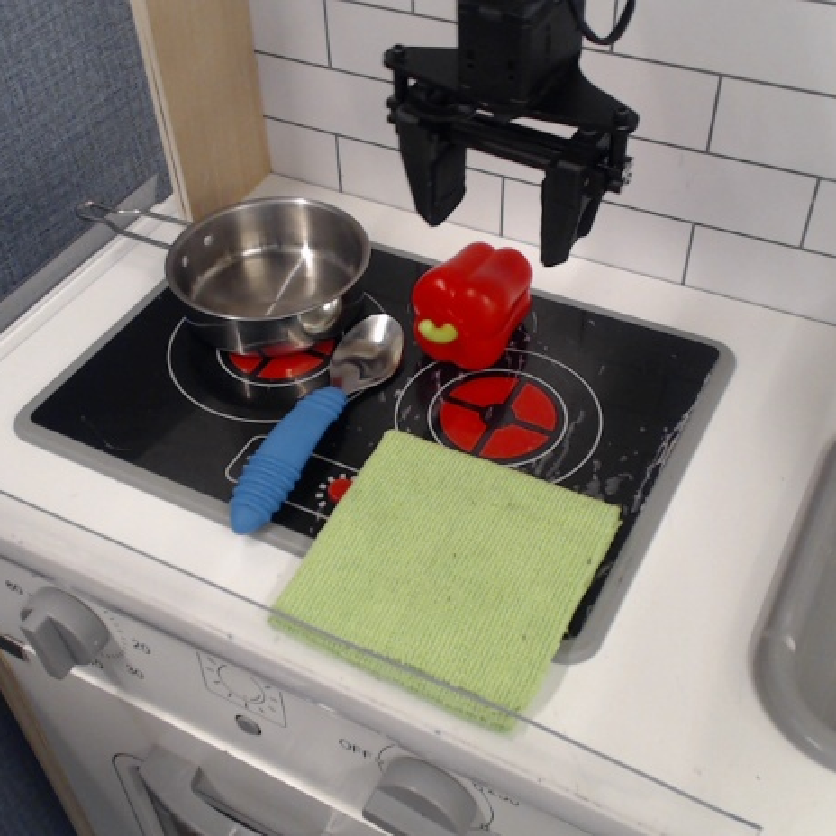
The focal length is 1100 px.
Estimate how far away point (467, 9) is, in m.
0.37
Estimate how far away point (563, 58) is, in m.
0.40
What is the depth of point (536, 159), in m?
0.41
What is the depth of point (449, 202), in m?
0.46
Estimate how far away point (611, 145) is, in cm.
38.7
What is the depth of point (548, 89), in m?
0.40
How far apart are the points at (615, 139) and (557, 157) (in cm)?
2.5
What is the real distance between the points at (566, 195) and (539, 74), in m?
0.04
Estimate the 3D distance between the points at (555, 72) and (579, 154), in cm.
3.2
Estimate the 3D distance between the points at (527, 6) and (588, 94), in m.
0.05
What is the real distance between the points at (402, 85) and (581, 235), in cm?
9.1
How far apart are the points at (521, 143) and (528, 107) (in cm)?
1.9
